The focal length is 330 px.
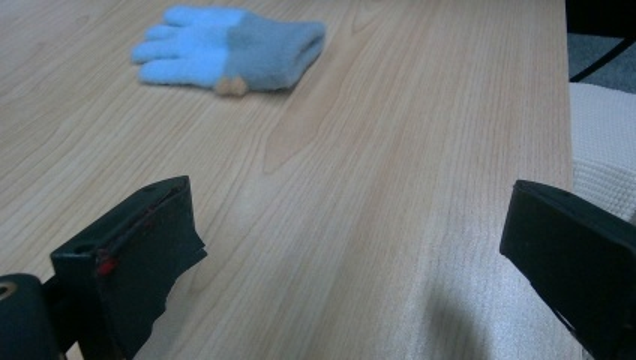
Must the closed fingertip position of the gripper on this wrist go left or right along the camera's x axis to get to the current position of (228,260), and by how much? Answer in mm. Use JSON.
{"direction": "left", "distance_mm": 45}

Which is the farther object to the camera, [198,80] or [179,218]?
[198,80]

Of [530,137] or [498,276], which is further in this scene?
[530,137]

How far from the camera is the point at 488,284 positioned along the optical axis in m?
0.116

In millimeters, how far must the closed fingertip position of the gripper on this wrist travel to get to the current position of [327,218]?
25

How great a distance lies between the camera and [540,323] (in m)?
0.107

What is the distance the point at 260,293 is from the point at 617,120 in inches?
8.50

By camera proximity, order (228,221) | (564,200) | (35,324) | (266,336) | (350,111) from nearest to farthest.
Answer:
1. (35,324)
2. (564,200)
3. (266,336)
4. (228,221)
5. (350,111)

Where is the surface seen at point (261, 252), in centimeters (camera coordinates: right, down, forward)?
(-2.2, 2.9, 12.9)

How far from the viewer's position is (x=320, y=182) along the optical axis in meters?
0.148

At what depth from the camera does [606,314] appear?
6.3 cm

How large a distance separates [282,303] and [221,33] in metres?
0.171

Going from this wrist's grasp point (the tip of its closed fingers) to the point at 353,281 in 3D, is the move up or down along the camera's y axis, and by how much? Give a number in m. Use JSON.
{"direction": "down", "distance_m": 0.030}

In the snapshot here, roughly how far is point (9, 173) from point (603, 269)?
237mm

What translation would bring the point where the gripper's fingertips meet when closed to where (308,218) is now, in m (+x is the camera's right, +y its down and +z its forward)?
(-0.014, 0.008, 0.024)

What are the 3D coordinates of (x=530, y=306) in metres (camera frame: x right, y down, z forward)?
(0.073, 0.043, 0.110)

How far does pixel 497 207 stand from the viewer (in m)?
0.134

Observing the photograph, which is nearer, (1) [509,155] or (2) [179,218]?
(2) [179,218]

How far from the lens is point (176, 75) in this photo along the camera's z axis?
196 millimetres

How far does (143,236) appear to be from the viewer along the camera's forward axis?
2.68 inches

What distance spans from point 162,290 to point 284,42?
15.6 centimetres

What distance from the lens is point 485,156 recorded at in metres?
0.151

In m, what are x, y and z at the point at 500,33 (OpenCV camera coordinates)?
(0.119, -0.096, 0.211)

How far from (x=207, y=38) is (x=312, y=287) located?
170 mm

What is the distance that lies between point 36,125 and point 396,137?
20.4 centimetres

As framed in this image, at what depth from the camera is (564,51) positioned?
0.195 metres

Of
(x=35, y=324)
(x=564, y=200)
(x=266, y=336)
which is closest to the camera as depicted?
(x=35, y=324)
